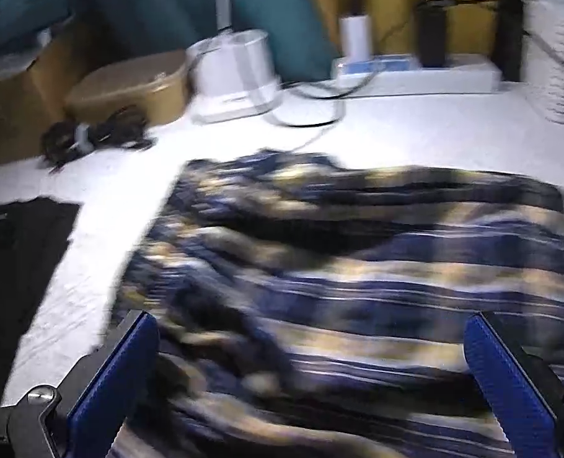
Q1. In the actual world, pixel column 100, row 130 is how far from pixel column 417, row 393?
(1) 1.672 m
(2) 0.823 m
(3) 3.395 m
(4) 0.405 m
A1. 4

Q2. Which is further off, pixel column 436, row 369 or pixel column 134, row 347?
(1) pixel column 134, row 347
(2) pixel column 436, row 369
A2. 2

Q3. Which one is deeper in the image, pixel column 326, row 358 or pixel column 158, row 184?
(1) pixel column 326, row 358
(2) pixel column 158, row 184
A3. 2

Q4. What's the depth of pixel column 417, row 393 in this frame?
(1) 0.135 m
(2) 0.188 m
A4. 1

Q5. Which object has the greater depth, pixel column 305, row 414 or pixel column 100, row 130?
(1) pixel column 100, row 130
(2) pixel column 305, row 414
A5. 1

